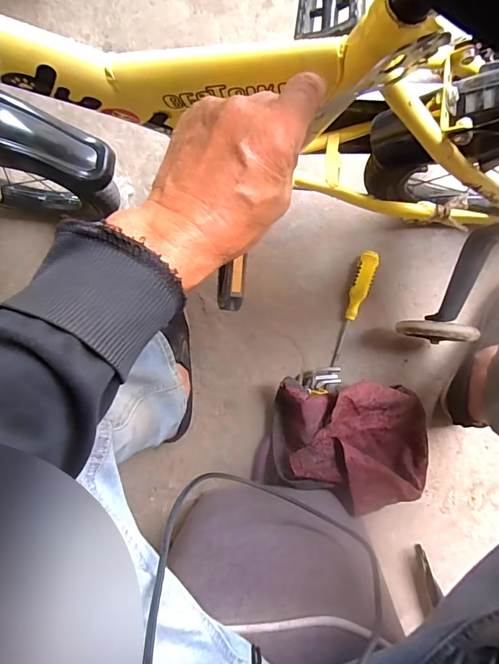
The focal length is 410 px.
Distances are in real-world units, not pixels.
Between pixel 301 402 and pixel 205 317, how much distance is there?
21.3cm

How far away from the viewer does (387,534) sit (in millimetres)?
702

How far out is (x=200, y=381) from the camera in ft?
2.282

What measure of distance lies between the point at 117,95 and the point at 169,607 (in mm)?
381

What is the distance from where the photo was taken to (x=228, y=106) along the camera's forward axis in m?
0.206

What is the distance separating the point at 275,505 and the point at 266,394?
0.179 metres

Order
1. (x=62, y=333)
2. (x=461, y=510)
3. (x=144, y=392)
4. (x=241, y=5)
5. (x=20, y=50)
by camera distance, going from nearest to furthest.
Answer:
1. (x=62, y=333)
2. (x=20, y=50)
3. (x=144, y=392)
4. (x=241, y=5)
5. (x=461, y=510)

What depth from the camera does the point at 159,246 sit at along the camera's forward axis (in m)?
0.212

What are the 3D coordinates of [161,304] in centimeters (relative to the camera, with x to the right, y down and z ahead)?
(-4.6, -1.4, 21.1)

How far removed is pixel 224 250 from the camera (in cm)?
23.1

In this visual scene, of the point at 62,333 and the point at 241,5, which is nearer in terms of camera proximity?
the point at 62,333

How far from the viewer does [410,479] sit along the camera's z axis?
2.028 feet

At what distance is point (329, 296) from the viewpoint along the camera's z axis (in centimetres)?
66.4

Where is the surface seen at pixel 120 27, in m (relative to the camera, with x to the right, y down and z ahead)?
(-0.196, -0.464, 0.622)

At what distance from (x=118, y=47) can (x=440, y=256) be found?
1.947 ft

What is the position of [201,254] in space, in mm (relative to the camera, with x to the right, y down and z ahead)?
(-26, -42, 222)

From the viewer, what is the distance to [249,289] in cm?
67.5

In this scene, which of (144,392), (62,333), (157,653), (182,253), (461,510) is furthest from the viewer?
(461,510)

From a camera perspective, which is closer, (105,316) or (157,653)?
(105,316)

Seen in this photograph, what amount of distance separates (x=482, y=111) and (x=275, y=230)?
0.367 metres

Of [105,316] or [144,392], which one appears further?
[144,392]

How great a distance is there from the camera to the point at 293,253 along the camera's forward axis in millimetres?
662

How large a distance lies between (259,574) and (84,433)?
0.345 m
